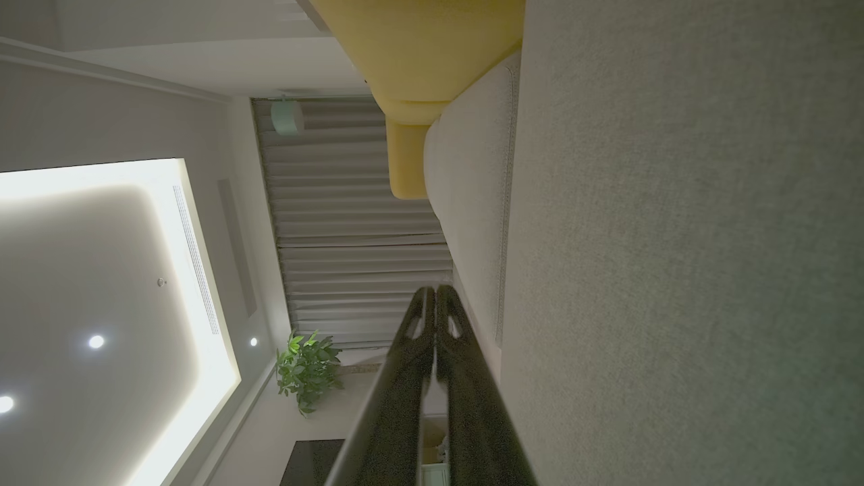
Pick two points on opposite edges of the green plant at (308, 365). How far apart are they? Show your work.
Physical size ~ 76.9 cm
Edges: (308, 336), (309, 413)
Size in pixels = sqrt((309 - 308)**2 + (413 - 336)**2) = 77 px
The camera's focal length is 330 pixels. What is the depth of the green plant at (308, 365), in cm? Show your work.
Depth = focal length * physical size / size in pixels = 330 * 76.9 / 77 = 329.6 cm
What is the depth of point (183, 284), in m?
2.676
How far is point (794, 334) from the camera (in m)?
0.096
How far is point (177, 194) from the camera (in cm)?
261.3
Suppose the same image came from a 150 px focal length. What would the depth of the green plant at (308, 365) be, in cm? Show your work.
Depth = focal length * physical size / size in pixels = 150 * 76.9 / 77 = 149.8 cm
